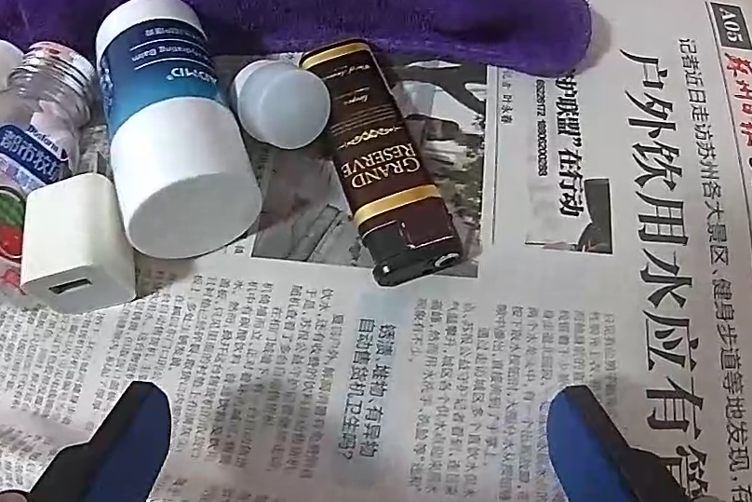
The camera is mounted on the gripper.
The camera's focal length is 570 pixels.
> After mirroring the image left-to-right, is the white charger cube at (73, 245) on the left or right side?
Right
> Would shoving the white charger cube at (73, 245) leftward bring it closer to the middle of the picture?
No
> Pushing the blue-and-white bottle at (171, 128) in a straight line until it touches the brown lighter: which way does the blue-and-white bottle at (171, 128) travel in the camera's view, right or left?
Right
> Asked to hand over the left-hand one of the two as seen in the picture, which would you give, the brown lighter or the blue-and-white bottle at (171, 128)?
The blue-and-white bottle
